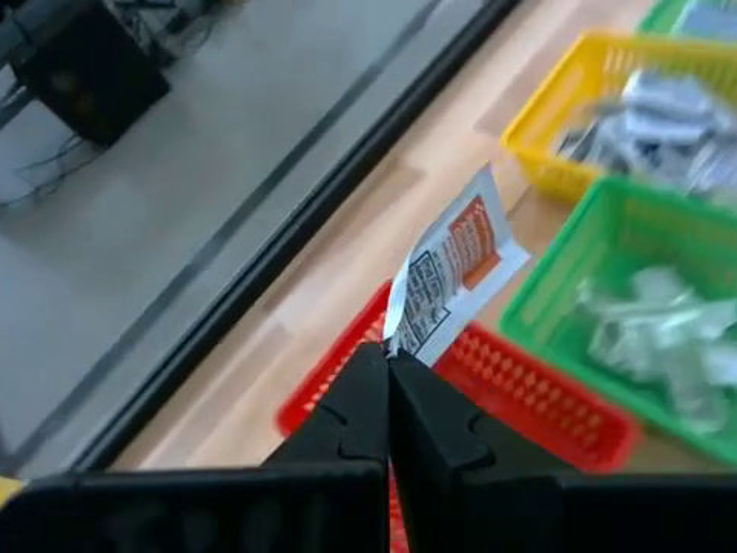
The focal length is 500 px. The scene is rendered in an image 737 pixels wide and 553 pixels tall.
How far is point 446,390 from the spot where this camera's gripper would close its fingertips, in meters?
0.028

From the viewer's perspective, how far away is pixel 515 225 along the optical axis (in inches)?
14.29

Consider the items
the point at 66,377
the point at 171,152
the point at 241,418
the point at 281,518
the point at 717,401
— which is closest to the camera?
the point at 281,518

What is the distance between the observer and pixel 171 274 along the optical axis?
1.690 m

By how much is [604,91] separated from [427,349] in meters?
0.326

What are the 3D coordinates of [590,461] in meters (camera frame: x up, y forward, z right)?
(-0.096, 0.262, 0.115)

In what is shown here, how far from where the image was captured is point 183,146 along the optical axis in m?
2.061

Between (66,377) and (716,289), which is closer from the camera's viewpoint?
(716,289)

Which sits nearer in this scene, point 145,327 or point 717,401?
point 717,401

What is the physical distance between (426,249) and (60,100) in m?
2.430

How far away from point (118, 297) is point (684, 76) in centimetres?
177.1

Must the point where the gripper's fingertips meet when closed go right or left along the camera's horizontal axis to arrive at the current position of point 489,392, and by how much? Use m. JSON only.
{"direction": "right", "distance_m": 0.067}

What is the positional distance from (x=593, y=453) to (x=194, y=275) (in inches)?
61.40

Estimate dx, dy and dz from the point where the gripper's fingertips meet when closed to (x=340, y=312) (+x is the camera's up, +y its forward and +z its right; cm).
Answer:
(-0.8, 28.4, -2.8)

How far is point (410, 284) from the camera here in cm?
13.0

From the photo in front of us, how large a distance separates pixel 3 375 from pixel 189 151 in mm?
1090

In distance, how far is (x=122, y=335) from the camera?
161.0 cm

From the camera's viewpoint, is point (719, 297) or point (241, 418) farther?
point (241, 418)

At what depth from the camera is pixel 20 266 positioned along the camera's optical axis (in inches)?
79.02

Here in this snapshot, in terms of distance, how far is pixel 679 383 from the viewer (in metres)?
0.275

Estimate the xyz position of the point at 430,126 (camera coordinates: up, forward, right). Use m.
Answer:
(0.140, 0.471, 0.058)

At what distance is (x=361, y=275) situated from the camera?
0.407 m

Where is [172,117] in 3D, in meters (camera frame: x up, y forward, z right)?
(0.721, 2.215, -0.890)

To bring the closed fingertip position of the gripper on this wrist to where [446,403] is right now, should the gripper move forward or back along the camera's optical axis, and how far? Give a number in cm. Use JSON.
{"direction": "back", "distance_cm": 3.1}

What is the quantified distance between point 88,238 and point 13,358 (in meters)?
0.528

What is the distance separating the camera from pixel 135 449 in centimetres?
38.4

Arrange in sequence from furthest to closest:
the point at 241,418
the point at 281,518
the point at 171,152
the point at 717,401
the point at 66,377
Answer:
the point at 171,152 → the point at 66,377 → the point at 241,418 → the point at 717,401 → the point at 281,518
